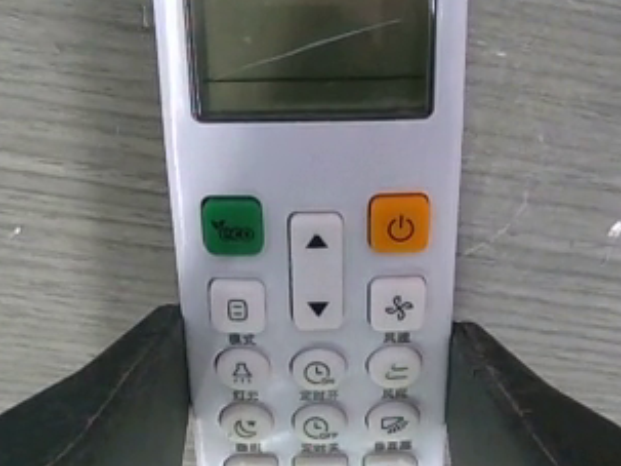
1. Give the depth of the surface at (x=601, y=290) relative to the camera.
15.6 cm.
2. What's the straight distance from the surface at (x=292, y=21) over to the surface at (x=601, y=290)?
I'd say 8.4 cm.
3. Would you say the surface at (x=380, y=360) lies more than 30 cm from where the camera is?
no
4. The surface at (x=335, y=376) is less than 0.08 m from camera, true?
no
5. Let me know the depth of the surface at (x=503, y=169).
It's about 14.6 cm away.
